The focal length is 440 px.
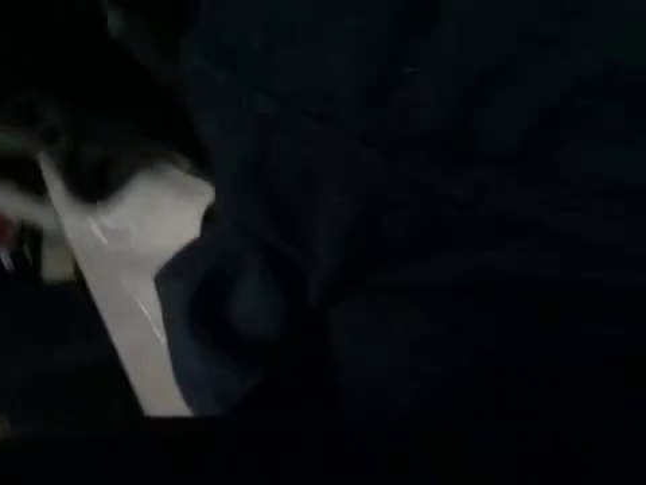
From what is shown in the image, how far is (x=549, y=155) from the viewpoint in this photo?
0.353 feet

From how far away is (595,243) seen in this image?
0.101 meters

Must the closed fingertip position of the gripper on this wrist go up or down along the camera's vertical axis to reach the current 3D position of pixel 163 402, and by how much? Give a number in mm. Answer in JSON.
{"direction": "down", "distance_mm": 132}

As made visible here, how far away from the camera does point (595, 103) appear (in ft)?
0.341

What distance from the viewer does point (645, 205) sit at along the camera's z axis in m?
0.099

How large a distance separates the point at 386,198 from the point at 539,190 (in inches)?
1.41

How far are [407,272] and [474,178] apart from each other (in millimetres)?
29

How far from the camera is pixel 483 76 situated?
0.372 ft

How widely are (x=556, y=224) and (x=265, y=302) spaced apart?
75mm

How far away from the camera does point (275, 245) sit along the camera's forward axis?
0.394 feet

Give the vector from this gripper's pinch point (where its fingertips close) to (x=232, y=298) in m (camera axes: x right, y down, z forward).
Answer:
(-0.032, -0.003, 0.014)

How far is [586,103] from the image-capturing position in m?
0.105

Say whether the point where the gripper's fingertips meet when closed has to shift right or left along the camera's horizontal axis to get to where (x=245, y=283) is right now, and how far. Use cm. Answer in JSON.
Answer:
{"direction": "left", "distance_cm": 2.8}

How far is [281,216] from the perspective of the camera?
117mm

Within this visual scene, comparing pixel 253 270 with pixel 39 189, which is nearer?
pixel 253 270

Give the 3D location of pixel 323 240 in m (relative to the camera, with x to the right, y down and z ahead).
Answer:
(0.000, -0.001, 0.114)

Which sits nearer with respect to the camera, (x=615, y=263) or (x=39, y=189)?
(x=615, y=263)

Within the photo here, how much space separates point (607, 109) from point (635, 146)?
1.0cm

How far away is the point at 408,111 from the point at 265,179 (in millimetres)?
43

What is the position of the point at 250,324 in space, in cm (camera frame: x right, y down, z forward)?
(-2.0, 2.3, 12.2)

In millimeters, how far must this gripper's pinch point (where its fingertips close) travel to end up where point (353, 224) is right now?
24

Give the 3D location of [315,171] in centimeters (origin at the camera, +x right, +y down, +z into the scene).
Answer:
(-0.2, -1.9, 11.7)

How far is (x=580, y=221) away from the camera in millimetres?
103

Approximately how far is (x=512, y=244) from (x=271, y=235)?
61 mm

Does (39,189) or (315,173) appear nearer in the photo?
(315,173)
